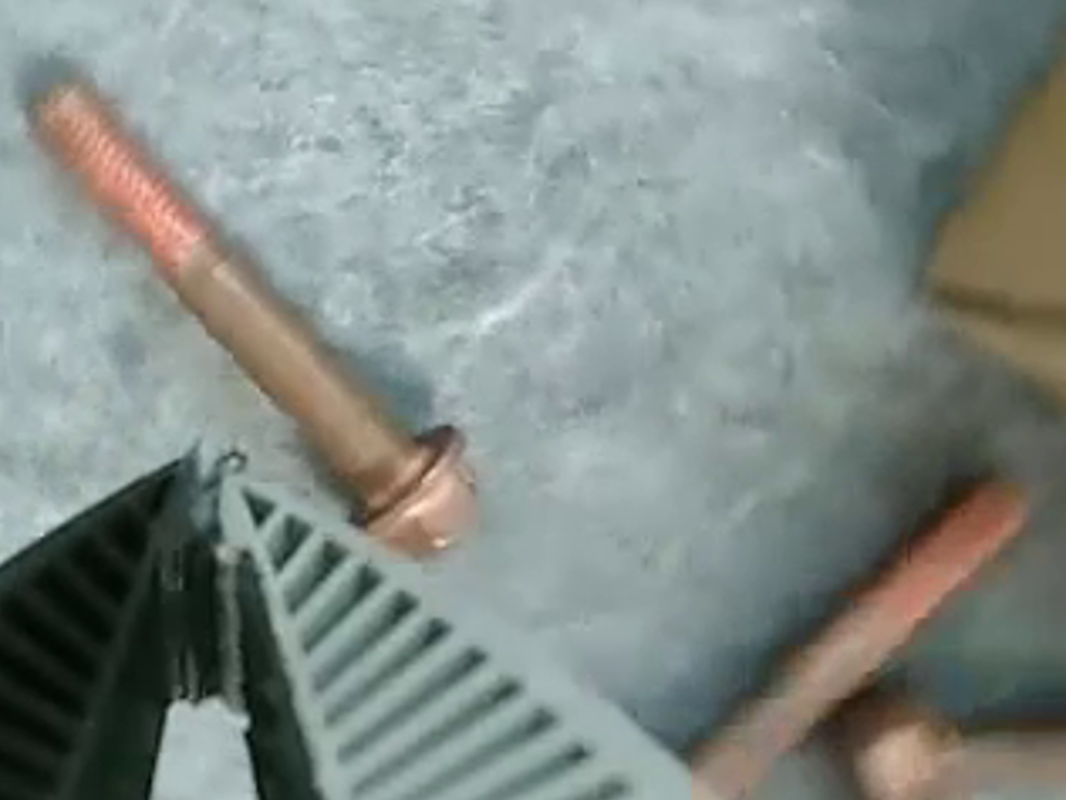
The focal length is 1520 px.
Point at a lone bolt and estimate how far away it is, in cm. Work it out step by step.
Pixel: (247, 325)
Endpoints: (24, 91), (465, 533)
Span in the image = sqrt((465 - 24)^2 + (533 - 91)^2) = 624 px
Physical span ≈ 8.2 cm
Distance = focal length * physical span / span in the image = 1520 * 8.2 / 624 = 20.0 cm
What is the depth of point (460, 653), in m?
0.104
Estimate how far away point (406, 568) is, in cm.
11.2
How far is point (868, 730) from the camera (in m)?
0.208
